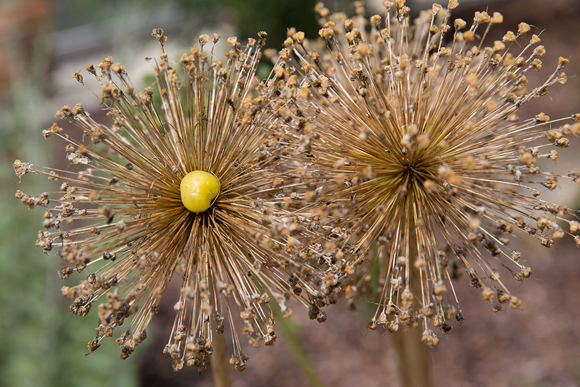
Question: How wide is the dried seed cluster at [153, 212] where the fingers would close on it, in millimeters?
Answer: Approximately 120 mm

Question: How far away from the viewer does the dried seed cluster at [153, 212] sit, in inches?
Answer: Approximately 10.4 in

